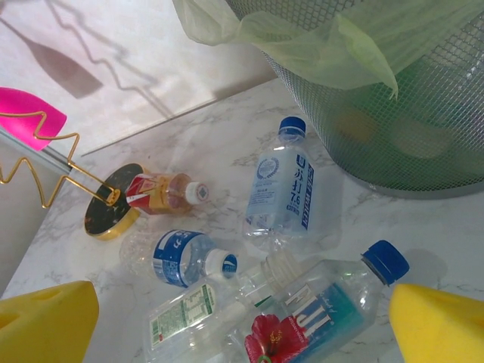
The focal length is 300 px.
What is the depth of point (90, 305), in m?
0.09
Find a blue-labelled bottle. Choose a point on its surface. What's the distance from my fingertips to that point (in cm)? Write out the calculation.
Where the fingertips would meet: pixel (243, 298), depth ~ 9.3 cm
Blue-labelled bottle: pixel (281, 194), depth ~ 29.1 cm
Ahead = object depth - fingertip depth = 29.1 - 9.3 = 19.8 cm
Right of the fingertips ~ 3.8 cm
Down from the fingertips ~ -2.6 cm
Distance = sqrt(ahead**2 + right**2 + down**2) = sqrt(19.8**2 + 3.8**2 + (-2.6)**2) = 20.3 cm
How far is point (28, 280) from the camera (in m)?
0.59
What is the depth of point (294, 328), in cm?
22.0
